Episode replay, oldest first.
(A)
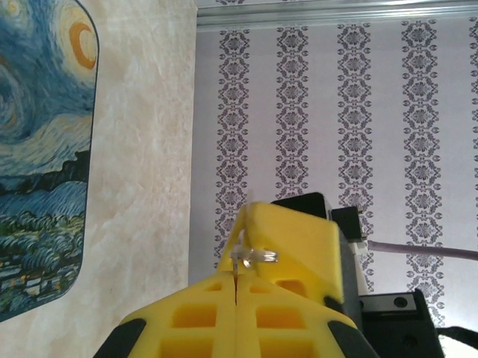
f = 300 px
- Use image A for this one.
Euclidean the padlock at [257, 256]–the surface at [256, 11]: 697 mm
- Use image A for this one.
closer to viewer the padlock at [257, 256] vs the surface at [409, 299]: the padlock at [257, 256]
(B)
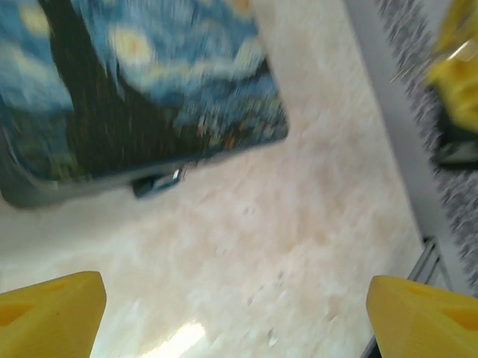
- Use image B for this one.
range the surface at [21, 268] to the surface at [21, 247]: 11 mm
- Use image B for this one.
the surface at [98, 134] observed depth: 123 mm
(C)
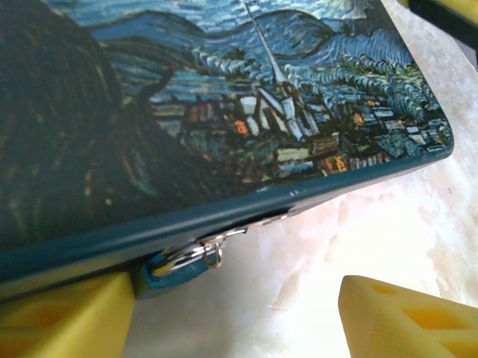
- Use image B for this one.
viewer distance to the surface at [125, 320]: 184 mm
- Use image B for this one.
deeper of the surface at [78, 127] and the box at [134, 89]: the box at [134, 89]
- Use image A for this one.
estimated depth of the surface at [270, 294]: 76 mm
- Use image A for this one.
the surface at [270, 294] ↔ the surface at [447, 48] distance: 767 mm
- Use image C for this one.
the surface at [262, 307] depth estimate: 122 mm
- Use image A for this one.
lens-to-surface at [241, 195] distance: 653 mm
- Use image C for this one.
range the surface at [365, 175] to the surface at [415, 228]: 164 mm
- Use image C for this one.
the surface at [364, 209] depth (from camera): 179 mm
